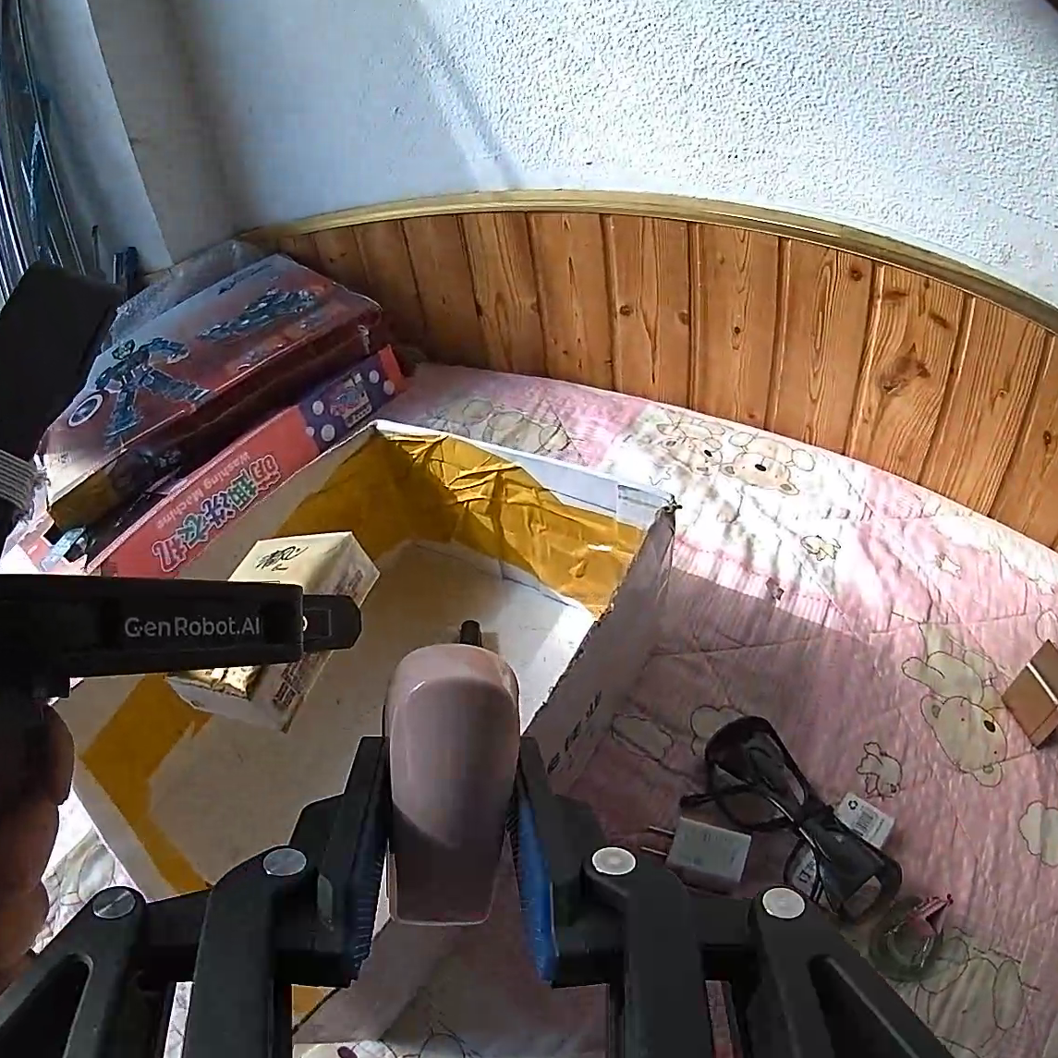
Question: If the pink oblong case near [451, 785] were pushed to the white charger, would it move closer to the viewer or farther from the viewer?
Answer: Farther.

Question: in the image, relative to the pink oblong case near [451, 785], is the white charger left or right?
Answer: Right.

Question: Is a finger opening of 49 mm wide enough for the pink oblong case near [451, 785]? Reply YES or NO.
Answer: YES.

